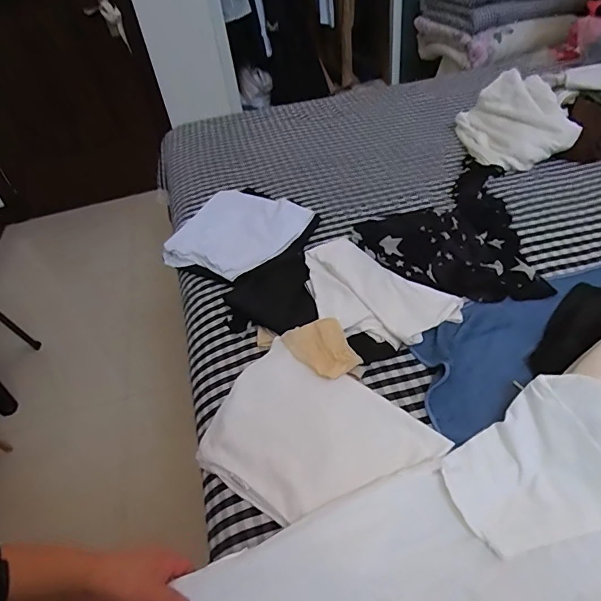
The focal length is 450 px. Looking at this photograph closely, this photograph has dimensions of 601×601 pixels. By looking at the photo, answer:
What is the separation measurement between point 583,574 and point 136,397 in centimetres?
161.1

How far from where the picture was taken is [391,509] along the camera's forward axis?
1.732ft

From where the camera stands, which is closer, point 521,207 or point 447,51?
point 521,207

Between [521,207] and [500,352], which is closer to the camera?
[500,352]

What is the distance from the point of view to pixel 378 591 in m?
0.47

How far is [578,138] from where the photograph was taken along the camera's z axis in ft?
3.60

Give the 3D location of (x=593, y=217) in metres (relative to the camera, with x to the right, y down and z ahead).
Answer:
(0.613, -0.173, 0.934)

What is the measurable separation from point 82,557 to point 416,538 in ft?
1.16

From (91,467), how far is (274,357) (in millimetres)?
1301

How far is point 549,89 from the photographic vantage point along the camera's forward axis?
1.22m

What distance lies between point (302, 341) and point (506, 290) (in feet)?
1.28

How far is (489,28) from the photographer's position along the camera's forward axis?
209.1 cm

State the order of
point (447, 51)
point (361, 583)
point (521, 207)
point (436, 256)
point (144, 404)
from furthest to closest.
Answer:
point (447, 51), point (144, 404), point (521, 207), point (436, 256), point (361, 583)

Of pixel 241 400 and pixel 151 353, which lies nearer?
pixel 241 400

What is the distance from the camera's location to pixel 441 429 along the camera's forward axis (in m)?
0.63

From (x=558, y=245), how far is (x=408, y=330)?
0.40 m

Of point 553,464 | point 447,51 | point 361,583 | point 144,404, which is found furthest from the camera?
point 447,51

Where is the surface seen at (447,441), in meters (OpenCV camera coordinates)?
(0.202, 0.193, 0.612)

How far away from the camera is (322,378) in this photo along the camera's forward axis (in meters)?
0.67

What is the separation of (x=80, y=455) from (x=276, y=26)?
90.53 inches

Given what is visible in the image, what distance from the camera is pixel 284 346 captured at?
71.1 centimetres

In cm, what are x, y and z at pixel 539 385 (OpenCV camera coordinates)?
(32.6, 11.6, 61.0)

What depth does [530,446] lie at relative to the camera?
0.58m
